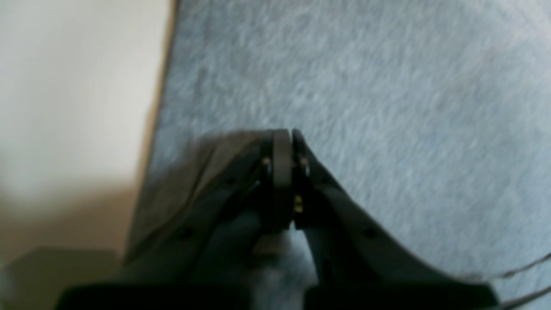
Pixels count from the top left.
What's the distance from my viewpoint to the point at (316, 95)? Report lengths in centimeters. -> Maybe 12.9cm.
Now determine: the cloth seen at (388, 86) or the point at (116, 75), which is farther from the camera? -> That would be the cloth seen at (388, 86).
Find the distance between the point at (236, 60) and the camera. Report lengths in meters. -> That's 0.119m.
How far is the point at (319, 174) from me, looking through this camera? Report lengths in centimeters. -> The point at (319, 174) sits about 9.1cm away.
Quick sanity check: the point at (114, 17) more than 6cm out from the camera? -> Yep.
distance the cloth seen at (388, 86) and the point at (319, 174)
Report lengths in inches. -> Looks like 3.5in.
